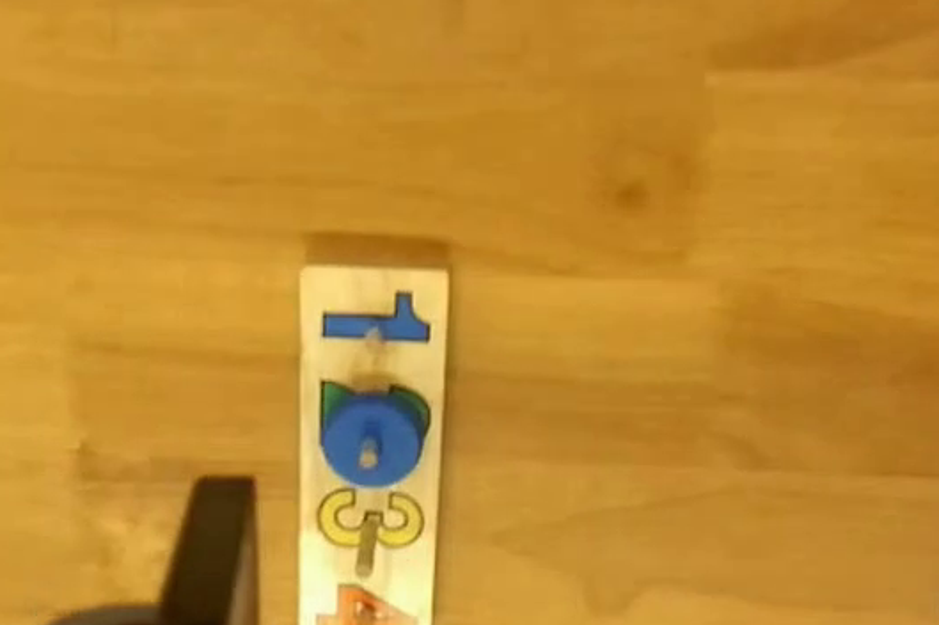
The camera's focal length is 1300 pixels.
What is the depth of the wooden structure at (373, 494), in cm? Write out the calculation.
Real size ≈ 5.5 cm
Endpoints: (300, 493), (438, 495)
Size in the image = sqrt((438 - 300)^2 + (495 - 493)^2) = 138 px
Distance = focal length * real size / size in the image = 1300 * 5.5 / 138 = 51.8 cm
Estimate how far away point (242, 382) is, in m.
0.499
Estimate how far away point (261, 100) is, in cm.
45.4
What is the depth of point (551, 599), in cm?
53.1
